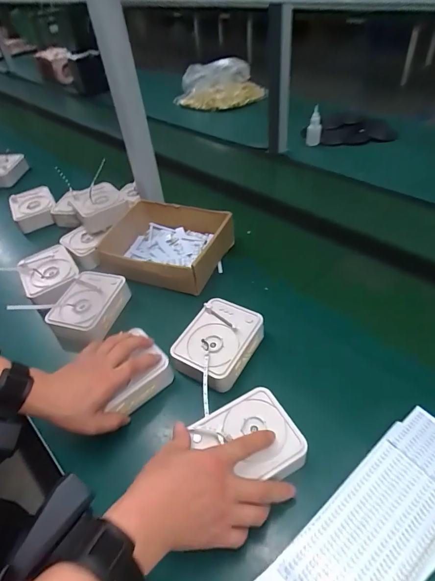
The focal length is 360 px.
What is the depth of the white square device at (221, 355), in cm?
53.8
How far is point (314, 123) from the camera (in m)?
1.022
